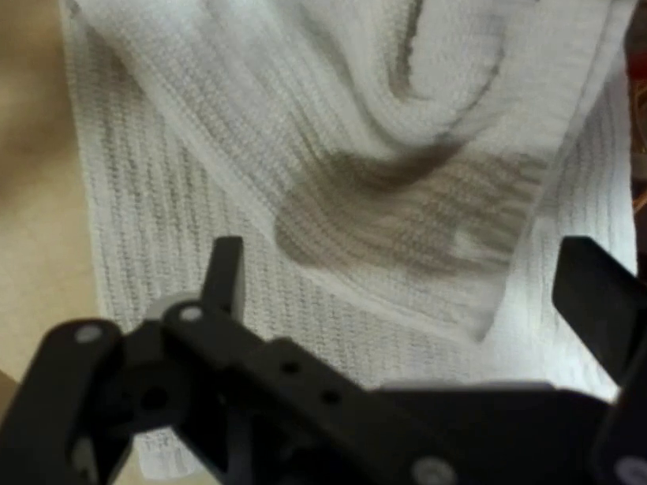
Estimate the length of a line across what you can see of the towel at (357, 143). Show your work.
Physical size ≈ 21.4 cm
Edges: (77, 128), (629, 158)
Size in the image = √((629 − 77)² + (158 − 128)²) = 553 px
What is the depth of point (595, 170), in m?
0.232
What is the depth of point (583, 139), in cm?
22.8
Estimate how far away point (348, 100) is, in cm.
19.0
